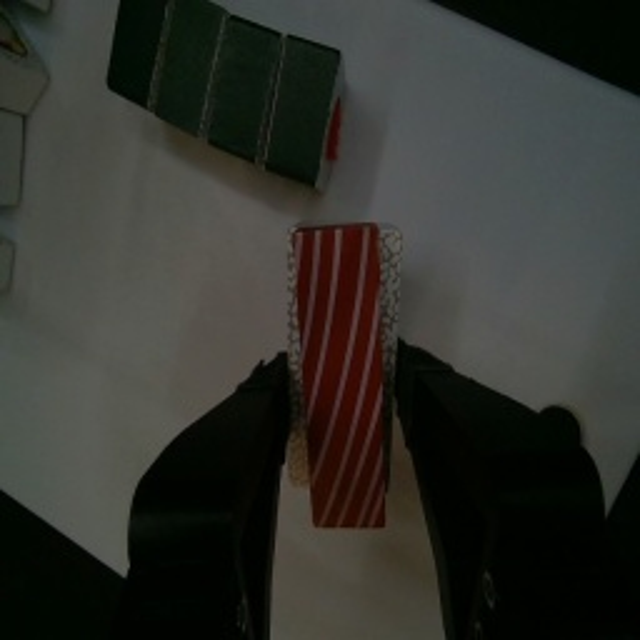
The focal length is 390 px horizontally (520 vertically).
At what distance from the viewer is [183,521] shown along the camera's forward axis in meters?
0.071

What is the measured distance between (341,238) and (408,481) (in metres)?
0.116

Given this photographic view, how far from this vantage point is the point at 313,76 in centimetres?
14.9

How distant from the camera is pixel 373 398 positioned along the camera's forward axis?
12.2 centimetres

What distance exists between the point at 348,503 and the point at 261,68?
0.407 ft

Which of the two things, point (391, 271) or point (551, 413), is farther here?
point (551, 413)

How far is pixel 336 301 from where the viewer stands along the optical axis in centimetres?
11.7

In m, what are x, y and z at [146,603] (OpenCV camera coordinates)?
(-0.030, 0.037, 0.067)

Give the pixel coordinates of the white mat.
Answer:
[528, 226]

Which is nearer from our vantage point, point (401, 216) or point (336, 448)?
point (336, 448)

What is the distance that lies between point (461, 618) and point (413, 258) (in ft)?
0.371

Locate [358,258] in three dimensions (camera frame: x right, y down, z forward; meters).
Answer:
(0.011, -0.013, 0.114)

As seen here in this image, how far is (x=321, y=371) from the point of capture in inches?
4.76

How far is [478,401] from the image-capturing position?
0.096 m

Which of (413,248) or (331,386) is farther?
(413,248)

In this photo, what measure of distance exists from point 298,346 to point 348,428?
25 millimetres

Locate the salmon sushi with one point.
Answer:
(348, 301)

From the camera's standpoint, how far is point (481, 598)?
0.082 meters

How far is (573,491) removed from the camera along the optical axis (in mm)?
71
